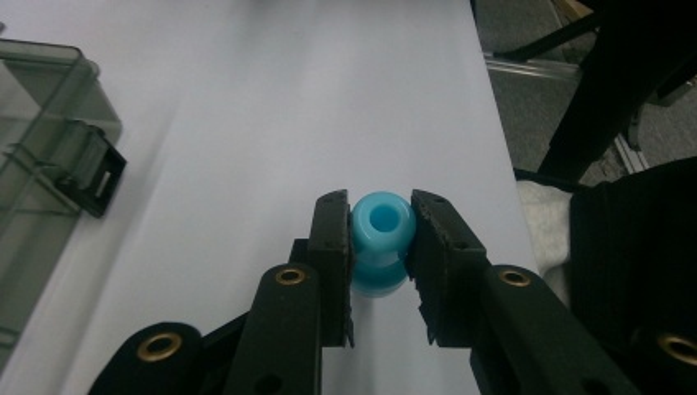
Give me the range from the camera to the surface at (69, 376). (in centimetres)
11.8

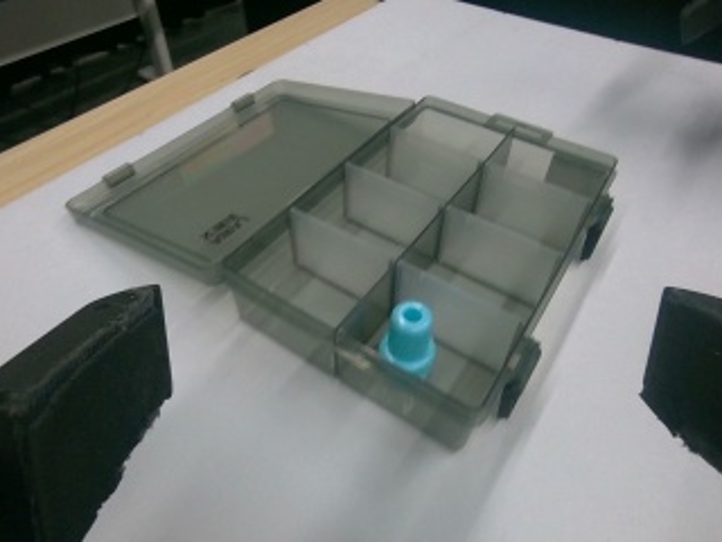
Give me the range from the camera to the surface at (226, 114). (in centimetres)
37.9

